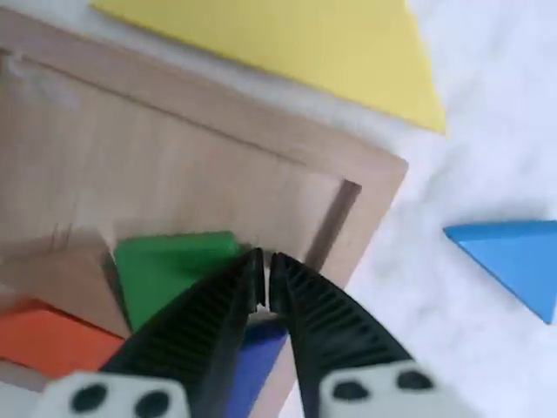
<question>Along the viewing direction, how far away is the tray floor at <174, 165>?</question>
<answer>11.2 cm.</answer>
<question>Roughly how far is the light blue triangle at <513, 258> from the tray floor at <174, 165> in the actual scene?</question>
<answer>10.1 cm.</answer>
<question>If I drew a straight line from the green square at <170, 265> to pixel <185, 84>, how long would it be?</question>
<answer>5.2 cm.</answer>
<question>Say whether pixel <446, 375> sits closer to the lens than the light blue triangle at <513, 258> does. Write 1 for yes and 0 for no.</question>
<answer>0</answer>
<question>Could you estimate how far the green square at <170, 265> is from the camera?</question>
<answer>11.7 cm.</answer>
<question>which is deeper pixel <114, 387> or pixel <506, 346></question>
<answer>Pixel <506, 346>.</answer>
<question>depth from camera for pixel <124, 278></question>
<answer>12.0 cm.</answer>
